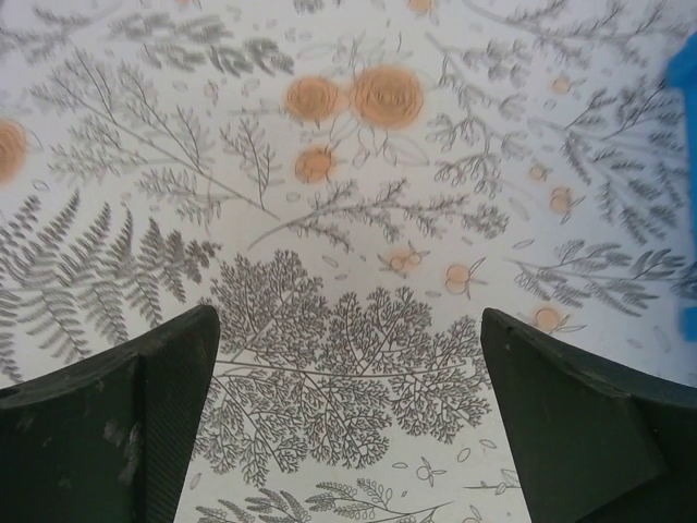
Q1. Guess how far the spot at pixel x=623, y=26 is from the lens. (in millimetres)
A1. Depth: 243 mm.

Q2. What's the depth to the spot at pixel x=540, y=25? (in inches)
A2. It's roughly 9.6 in from the lens.

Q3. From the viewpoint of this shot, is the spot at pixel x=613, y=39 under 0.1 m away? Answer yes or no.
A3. no

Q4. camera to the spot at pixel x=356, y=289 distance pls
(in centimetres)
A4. The spot at pixel x=356, y=289 sits about 21.1 cm away.

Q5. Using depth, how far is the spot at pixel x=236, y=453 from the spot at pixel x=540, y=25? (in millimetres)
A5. roughly 281 mm

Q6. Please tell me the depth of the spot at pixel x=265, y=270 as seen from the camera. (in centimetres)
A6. Approximately 21.3 cm.

